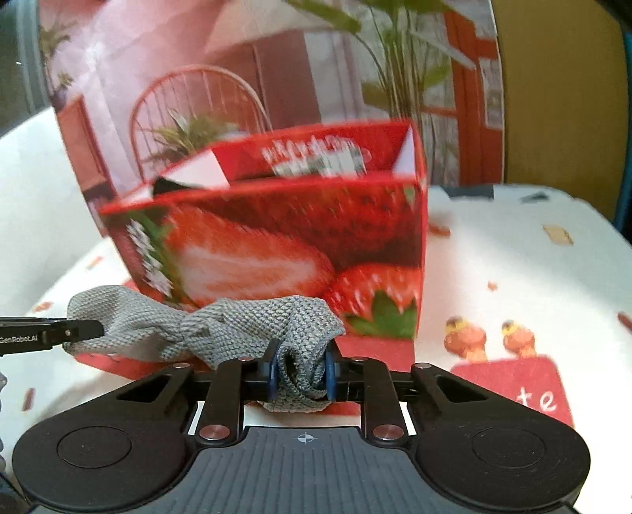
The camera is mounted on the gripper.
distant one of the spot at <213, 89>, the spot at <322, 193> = the spot at <213, 89>
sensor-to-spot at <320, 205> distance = 6.7 in
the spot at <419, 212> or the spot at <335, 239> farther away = the spot at <335, 239>
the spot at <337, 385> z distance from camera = 3.5 in
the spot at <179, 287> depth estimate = 10.8 in
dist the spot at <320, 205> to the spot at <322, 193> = 0.3 in
